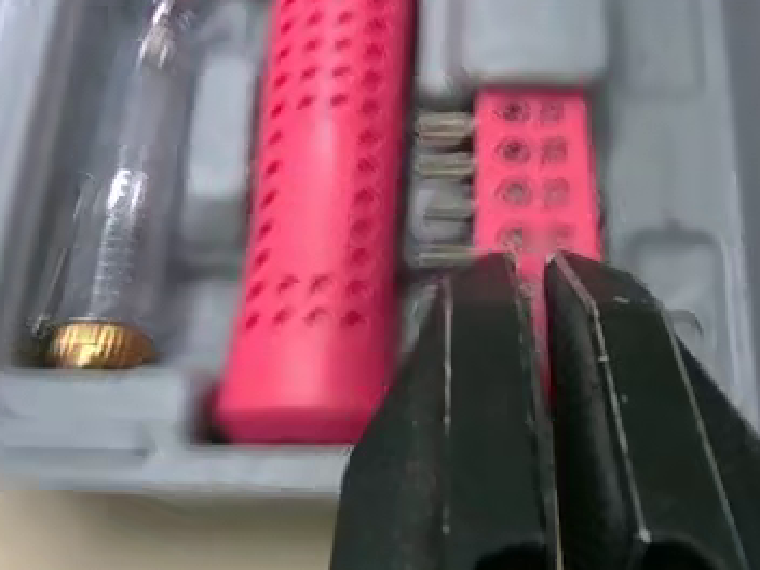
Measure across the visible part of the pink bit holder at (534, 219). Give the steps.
Actual span ≈ 1.7 cm
Opposite edges: (476, 219), (601, 219)
Apparent span = 601 - 476 = 125 px
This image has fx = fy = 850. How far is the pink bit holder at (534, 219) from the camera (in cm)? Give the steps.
Distance = focal length * actual span / apparent span = 850 * 1.7 / 125 = 11.6 cm
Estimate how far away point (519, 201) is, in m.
0.116
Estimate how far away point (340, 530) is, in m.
0.061
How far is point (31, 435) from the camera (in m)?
0.097
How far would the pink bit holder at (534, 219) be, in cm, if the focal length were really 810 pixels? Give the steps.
Distance = focal length * actual span / apparent span = 810 * 1.7 / 125 = 11.0 cm
